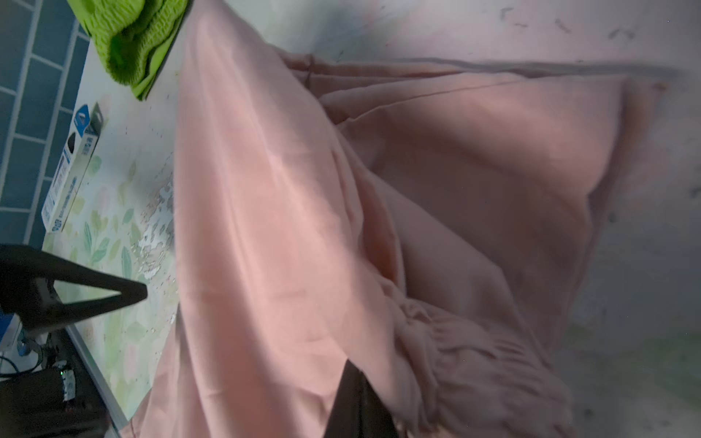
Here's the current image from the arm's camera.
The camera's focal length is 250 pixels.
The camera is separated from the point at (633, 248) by 4.4 in.
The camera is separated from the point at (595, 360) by 4.6 in.
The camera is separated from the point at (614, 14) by 4.6 in.
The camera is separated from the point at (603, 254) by 4.5 in.
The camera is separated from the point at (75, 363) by 13.7 in.
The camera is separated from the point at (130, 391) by 11.6 in.
